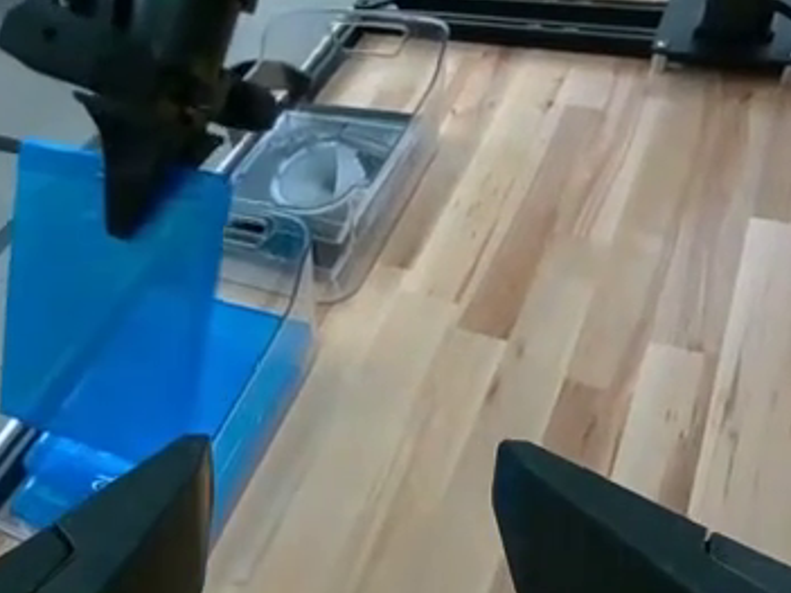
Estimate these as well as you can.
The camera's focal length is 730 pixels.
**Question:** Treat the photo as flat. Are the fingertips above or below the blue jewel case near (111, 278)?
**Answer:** below

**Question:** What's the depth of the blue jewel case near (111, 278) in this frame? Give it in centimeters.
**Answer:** 43.1 cm

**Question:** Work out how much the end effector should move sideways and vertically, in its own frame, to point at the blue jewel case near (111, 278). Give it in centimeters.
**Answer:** left: 12.3 cm and down: 5.3 cm

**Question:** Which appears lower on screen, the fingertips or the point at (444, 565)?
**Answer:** the point at (444, 565)

